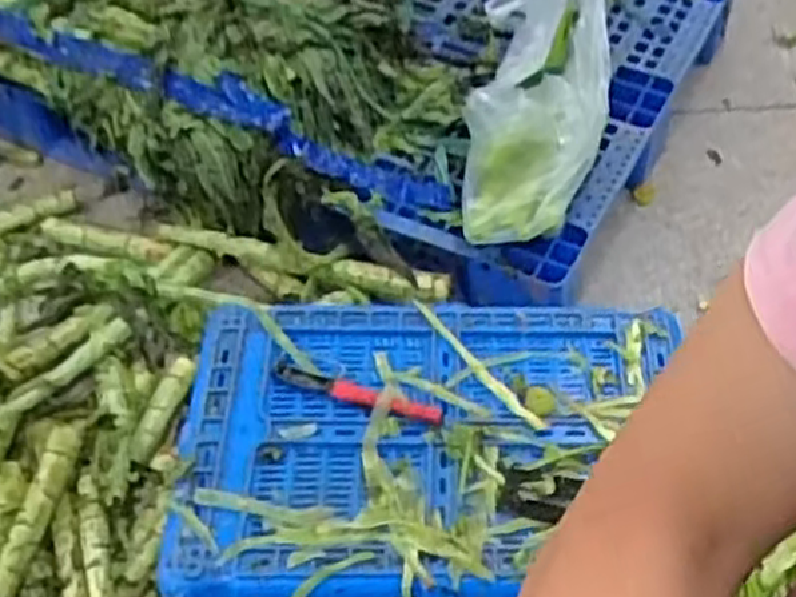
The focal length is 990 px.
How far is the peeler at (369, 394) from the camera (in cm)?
116.2
